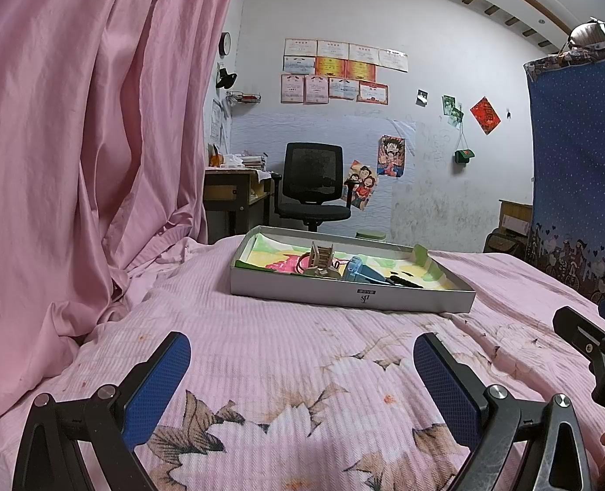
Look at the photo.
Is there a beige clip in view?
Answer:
yes
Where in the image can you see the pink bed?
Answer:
288,373
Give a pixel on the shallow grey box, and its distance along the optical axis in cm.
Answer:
350,297, 31.5 cm
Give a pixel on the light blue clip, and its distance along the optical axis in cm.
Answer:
357,270, 35.2 cm
